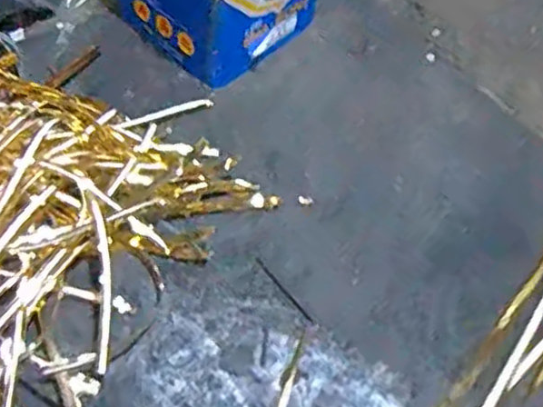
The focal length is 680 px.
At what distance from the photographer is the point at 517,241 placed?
0.948 m

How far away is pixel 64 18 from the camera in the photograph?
1.027 m

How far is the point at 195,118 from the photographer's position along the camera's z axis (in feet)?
3.153

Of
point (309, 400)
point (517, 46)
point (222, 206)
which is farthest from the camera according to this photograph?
point (517, 46)

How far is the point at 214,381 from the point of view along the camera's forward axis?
0.790 meters

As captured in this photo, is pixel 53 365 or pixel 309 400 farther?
pixel 309 400

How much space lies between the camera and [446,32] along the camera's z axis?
113.9cm

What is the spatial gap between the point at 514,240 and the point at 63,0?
2.427 feet

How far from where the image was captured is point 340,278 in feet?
2.893

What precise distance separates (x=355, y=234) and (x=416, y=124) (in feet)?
0.715

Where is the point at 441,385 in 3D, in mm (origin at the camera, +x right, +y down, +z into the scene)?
(179, 196, 847)

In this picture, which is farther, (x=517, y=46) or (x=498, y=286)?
(x=517, y=46)

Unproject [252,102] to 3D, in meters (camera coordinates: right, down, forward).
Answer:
(-0.029, -0.151, 1.014)

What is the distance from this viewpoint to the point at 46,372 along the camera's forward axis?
717 millimetres

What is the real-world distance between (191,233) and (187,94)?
0.241 m

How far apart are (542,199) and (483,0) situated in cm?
39.8

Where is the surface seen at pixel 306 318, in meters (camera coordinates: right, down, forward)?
(0.035, 0.130, 0.841)

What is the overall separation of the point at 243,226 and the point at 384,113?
303 mm

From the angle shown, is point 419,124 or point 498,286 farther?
point 419,124

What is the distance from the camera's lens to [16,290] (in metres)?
0.743

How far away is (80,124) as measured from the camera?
0.863 m

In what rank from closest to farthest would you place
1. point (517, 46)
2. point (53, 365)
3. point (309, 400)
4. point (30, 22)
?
1. point (53, 365)
2. point (309, 400)
3. point (30, 22)
4. point (517, 46)

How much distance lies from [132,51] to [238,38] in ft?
0.568
